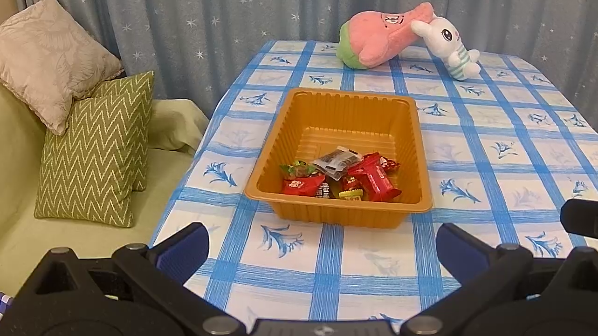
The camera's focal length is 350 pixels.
[request] One statement says the white bunny plush near (449, 47) is right of the image centre; another says it is left. Which should be rejected, the first or the second?
[a] the second [b] the first
[reply] a
[request] After a horizontal flip (left swapped with right), which half of the image would the white bunny plush near (449, 47) be in, left or right?
[a] right [b] left
[reply] b
